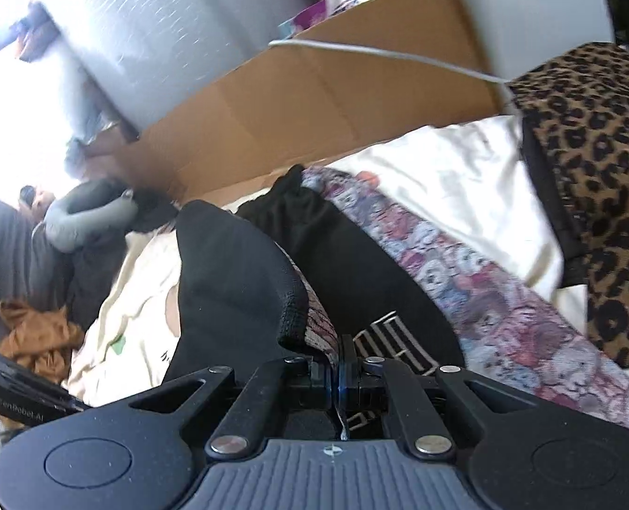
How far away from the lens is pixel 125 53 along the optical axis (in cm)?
58.5

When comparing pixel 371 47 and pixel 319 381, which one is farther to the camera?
pixel 371 47

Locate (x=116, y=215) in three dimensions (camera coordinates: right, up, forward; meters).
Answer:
(-0.481, 0.097, 0.740)

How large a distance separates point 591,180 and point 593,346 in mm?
113

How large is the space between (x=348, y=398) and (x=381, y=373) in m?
0.01

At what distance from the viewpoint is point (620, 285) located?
169 millimetres

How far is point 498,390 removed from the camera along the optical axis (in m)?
0.07

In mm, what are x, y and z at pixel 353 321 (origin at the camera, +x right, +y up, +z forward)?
(34, -58, 300)

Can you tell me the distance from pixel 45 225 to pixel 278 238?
0.70 m

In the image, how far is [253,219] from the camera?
494mm

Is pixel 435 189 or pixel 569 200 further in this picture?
pixel 435 189

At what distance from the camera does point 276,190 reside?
51.2 centimetres

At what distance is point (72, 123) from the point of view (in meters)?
0.69

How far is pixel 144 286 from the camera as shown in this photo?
1.962ft

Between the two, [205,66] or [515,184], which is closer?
[515,184]

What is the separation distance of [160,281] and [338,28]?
0.50m

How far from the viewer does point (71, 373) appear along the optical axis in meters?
0.52

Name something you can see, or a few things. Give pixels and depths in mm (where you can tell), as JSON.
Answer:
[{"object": "leopard-print fabric", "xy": [628, 201], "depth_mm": 163}, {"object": "orange cloth", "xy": [33, 337]}, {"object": "pastel patterned cloth", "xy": [478, 299], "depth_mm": 239}, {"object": "black garment", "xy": [235, 281]}]
